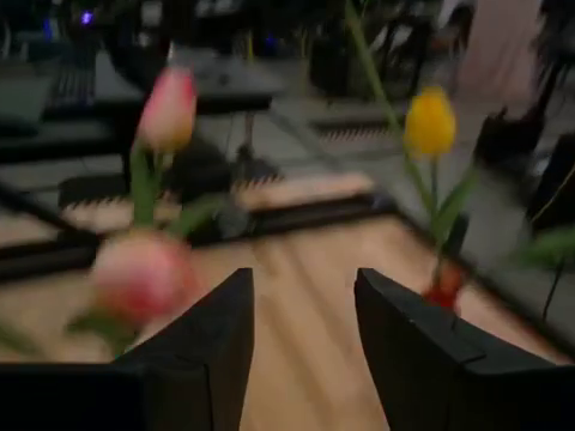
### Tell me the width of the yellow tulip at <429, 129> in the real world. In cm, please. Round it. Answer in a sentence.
Side to side, the width of the yellow tulip at <429, 129> is about 3cm.

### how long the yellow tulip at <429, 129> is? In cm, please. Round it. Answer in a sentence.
The actual length of the yellow tulip at <429, 129> is close to 5cm.

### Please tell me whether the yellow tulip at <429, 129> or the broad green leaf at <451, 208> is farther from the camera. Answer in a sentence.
Ranking the yellow tulip at <429, 129> and the broad green leaf at <451, 208> by depth, the farther comes out as the broad green leaf.

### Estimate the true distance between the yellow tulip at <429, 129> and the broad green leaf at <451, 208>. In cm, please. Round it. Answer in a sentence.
The straight-line distance between the yellow tulip at <429, 129> and the broad green leaf at <451, 208> is 9cm.

